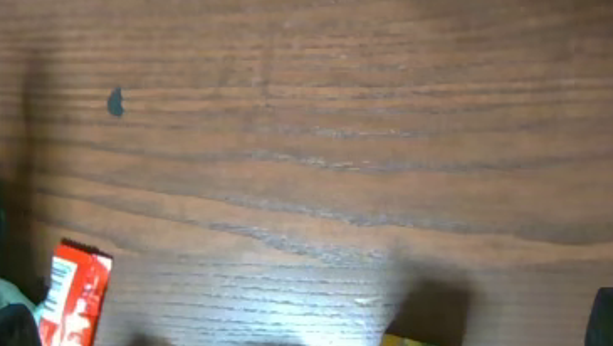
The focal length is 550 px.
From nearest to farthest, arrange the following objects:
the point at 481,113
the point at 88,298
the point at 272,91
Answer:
the point at 481,113 < the point at 272,91 < the point at 88,298

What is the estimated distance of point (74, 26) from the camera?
0.298 m

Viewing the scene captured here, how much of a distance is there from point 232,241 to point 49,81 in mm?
139

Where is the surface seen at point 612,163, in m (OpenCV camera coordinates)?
(0.137, -0.004, 0.244)

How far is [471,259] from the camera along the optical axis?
0.851 feet

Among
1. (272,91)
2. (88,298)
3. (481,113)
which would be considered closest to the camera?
(481,113)

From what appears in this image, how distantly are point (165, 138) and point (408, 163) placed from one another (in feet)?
0.420

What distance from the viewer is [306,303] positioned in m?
0.278

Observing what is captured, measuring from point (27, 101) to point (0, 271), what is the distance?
10.0 centimetres

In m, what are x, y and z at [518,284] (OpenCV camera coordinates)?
(0.098, 0.052, 0.256)

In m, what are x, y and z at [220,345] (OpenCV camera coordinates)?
(-0.045, 0.090, 0.289)

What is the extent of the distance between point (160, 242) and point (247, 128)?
78 mm

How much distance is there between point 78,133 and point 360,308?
0.588ft

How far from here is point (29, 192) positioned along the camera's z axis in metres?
0.309

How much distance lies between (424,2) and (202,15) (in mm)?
114

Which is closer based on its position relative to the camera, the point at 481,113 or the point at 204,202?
the point at 481,113

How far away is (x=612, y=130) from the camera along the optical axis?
0.799 feet

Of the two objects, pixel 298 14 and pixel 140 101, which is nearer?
pixel 298 14

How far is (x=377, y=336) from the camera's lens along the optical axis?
0.271 metres

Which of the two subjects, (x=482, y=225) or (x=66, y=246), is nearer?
(x=482, y=225)

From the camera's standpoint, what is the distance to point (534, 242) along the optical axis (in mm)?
253

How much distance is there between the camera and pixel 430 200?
10.32 inches

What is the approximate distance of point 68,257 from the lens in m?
0.305
